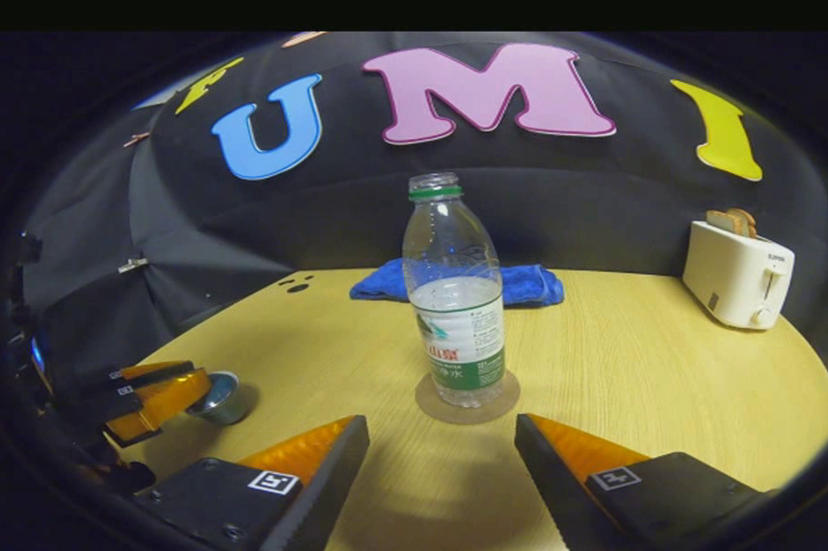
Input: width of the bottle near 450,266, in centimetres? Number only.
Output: 6.0
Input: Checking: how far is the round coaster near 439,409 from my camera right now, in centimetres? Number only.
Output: 23.9
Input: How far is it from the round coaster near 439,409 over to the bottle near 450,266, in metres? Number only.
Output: 0.143
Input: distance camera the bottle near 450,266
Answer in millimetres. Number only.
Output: 167
